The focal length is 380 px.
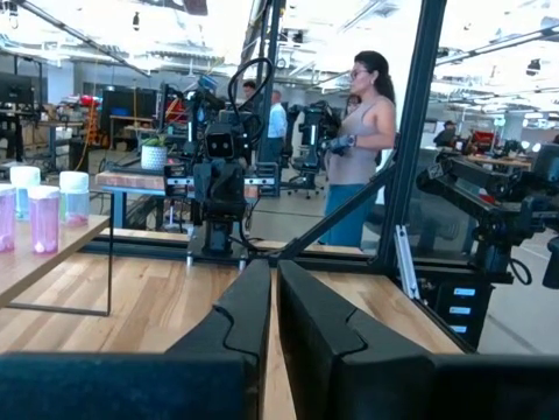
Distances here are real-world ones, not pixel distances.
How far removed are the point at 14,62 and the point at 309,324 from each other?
5.247 meters

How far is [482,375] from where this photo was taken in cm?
3.8

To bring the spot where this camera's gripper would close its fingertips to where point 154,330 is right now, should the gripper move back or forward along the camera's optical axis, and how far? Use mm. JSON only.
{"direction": "forward", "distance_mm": 384}

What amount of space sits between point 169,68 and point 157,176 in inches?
118.21

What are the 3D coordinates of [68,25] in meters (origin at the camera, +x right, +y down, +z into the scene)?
(-2.361, -2.066, 3.993)

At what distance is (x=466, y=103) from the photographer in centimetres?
448.2

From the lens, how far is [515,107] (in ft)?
14.662

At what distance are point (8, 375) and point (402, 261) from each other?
0.779 m

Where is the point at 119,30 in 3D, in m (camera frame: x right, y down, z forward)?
(-1.800, -2.009, 4.075)

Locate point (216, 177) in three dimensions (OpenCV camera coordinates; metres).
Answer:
(-0.117, -0.058, 0.681)

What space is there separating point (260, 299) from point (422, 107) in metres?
0.743

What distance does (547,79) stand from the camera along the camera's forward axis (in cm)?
436.0

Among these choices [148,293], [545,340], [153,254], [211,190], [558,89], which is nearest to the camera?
[148,293]

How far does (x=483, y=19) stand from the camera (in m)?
4.209

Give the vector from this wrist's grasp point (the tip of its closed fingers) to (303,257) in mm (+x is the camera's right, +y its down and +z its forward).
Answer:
(49, 80, 701)

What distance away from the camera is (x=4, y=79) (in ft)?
12.984

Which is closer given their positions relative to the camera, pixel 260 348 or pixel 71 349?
pixel 260 348

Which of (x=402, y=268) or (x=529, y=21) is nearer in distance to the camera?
(x=402, y=268)

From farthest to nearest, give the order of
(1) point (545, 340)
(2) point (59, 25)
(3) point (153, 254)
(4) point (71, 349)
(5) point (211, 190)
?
(2) point (59, 25)
(1) point (545, 340)
(3) point (153, 254)
(5) point (211, 190)
(4) point (71, 349)

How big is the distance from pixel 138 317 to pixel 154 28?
4.375 meters

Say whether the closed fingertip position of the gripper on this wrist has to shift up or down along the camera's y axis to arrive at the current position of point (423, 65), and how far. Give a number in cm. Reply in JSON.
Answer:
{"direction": "up", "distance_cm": 28.5}

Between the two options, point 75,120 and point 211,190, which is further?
point 75,120

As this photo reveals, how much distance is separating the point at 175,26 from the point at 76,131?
1.709 meters

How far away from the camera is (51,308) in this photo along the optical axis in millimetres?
507

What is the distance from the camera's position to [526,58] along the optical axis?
430.8 cm

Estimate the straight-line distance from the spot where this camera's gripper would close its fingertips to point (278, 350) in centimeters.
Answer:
41.3

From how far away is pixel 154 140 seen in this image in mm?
2071
